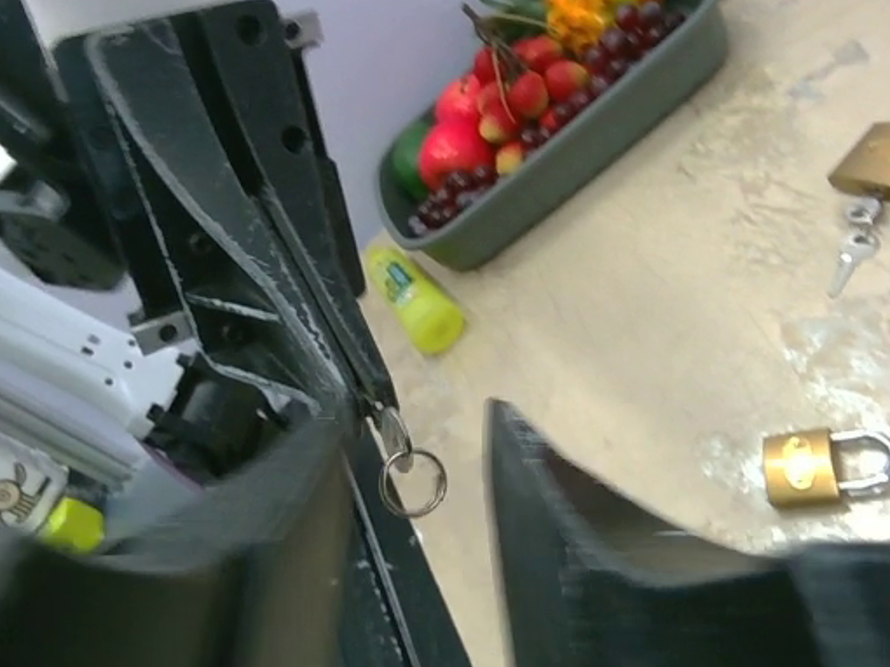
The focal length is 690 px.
Is the sign of range_to(the yellow-green bottle at <433, 320>) minus range_to(the padlock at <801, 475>) positive or negative?
Positive.
Is the yellow-green bottle at <433, 320>'s center x pixel coordinate greater than the padlock's?
No.
Flicking between left and right images of a stereo camera here, which would appear to jump less: the padlock or the yellow-green bottle at <433, 320>?
The yellow-green bottle.
From the camera's view, which side of the padlock, left or right, is nearer to the gripper?
Left.
